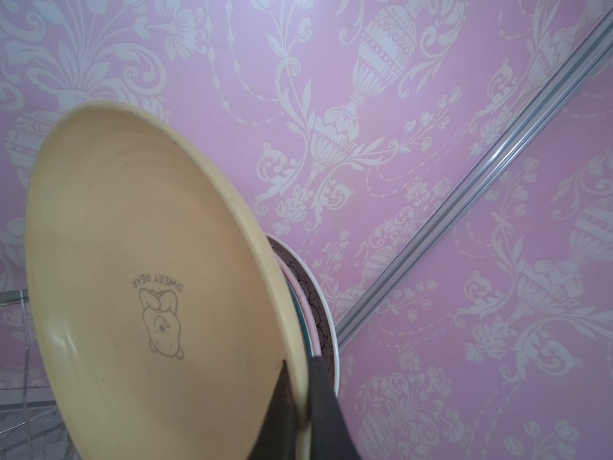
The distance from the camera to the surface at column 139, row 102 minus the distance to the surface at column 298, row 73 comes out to -0.041 m.
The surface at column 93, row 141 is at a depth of 0.122 m.
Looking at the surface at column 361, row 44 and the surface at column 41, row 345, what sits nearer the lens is the surface at column 41, row 345.
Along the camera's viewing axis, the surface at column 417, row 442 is 0.520 m out.
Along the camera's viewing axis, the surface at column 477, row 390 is 0.467 m out.
